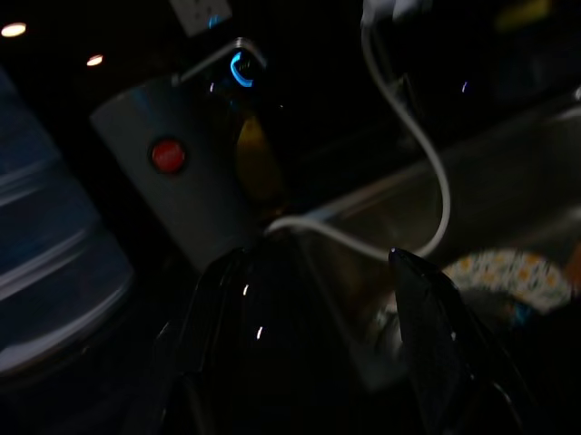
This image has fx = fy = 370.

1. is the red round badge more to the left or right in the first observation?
left
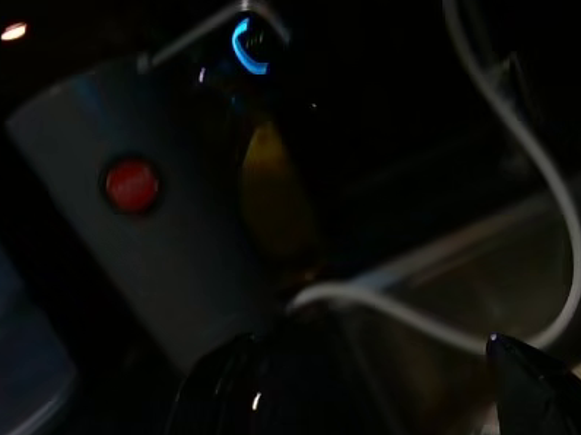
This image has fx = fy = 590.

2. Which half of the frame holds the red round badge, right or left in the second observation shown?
left
